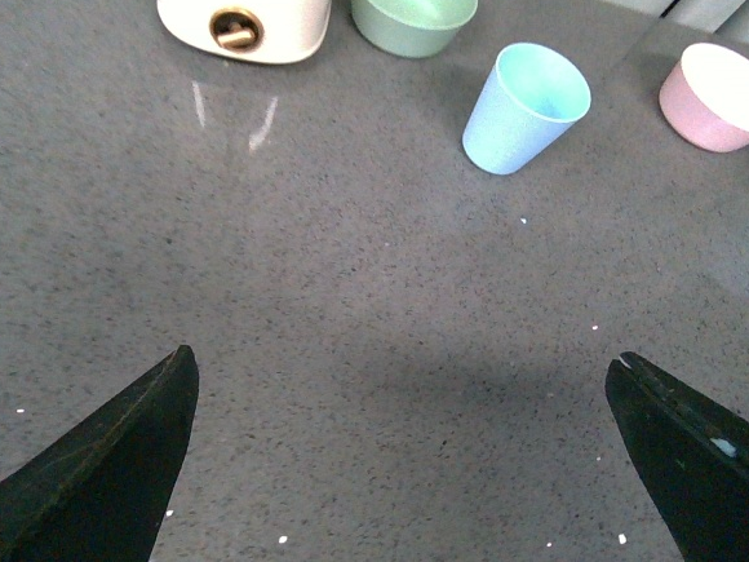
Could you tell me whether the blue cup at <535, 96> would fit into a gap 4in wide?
yep
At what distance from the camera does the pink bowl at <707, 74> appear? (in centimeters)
54.8
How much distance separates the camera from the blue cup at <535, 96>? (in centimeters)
41.9
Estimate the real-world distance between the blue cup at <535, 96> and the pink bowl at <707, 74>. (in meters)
0.273
